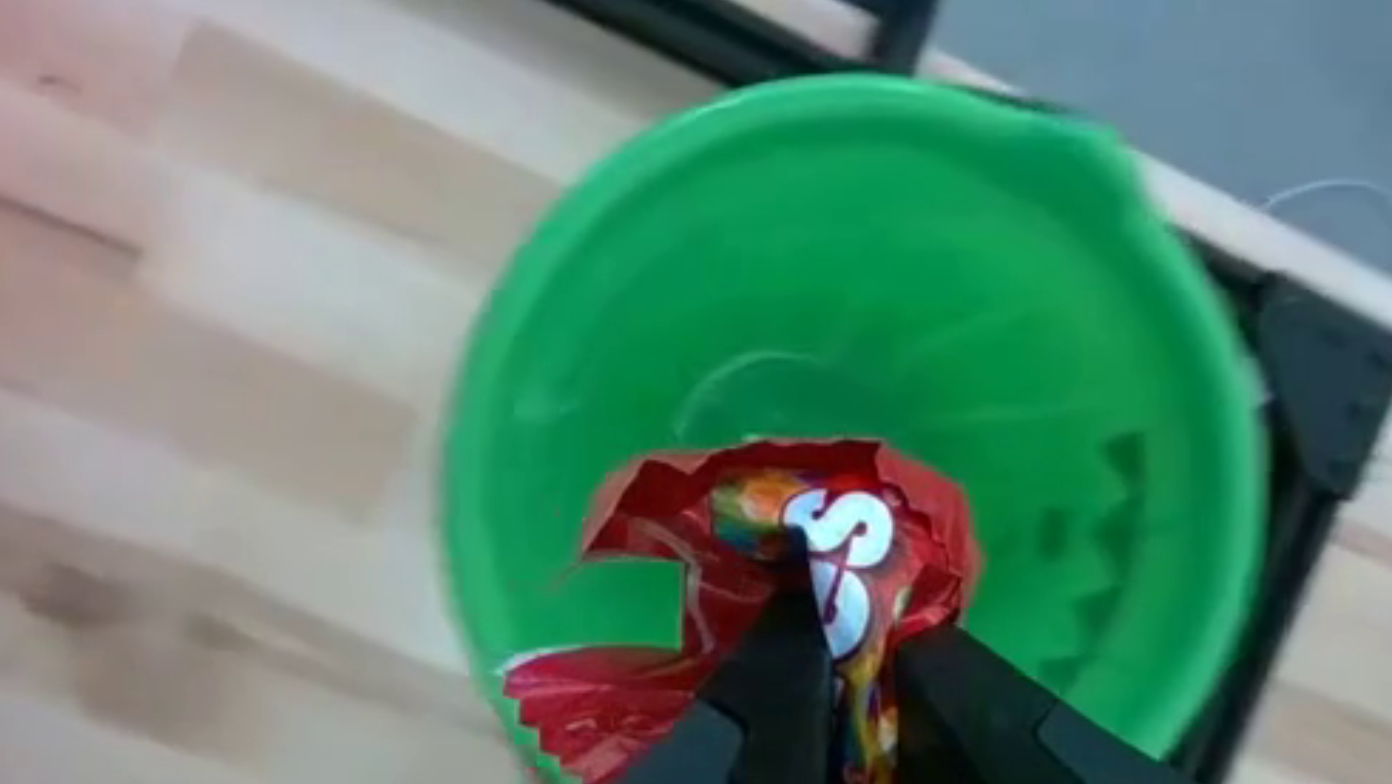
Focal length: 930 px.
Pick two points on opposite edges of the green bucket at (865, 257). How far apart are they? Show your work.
Physical span ≈ 16.6 cm
Edge pixels: (446, 455), (1254, 396)
Span in pixels = √((1254 - 446)² + (455 - 396)²) = 810 px
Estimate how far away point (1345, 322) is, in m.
0.32
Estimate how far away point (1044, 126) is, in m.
0.18
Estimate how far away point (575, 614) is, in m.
0.20
